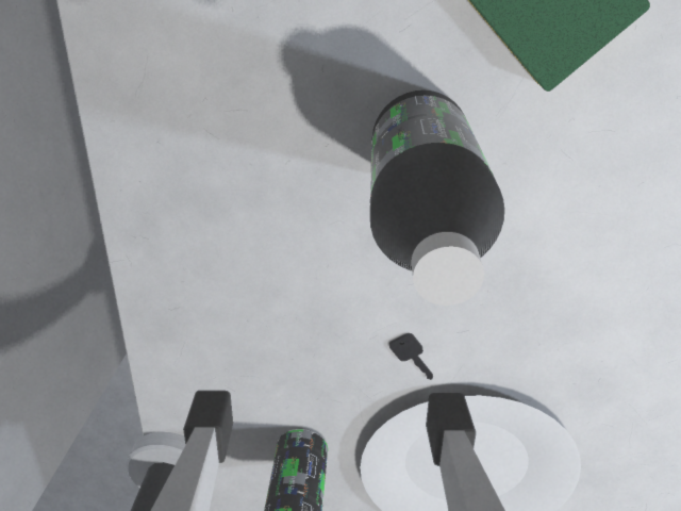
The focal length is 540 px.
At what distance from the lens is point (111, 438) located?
199.0 centimetres

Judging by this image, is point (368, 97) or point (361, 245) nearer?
point (368, 97)

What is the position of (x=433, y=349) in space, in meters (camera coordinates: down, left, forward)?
(0.085, -0.083, 0.492)

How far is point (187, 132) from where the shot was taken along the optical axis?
401mm

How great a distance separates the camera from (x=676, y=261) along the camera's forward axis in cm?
43.2

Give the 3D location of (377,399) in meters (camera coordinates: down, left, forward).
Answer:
(0.139, -0.035, 0.527)

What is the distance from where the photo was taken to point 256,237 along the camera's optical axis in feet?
1.46

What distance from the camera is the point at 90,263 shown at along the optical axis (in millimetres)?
957

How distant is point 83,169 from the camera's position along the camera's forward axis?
90.8 centimetres

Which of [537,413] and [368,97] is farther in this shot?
[537,413]

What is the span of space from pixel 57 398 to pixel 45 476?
12.1 centimetres

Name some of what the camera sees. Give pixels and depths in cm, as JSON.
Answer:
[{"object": "key", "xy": [410, 351], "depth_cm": 49.0}, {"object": "can", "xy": [298, 473], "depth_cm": 50.4}, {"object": "bottle", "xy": [433, 196], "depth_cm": 25.5}, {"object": "plate", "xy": [504, 447], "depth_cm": 54.4}]

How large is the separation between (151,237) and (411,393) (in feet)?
0.91

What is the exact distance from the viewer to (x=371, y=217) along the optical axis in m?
0.28

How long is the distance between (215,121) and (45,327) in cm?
60.1

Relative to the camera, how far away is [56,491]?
217.8 cm

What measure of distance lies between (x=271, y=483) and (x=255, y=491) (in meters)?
0.12
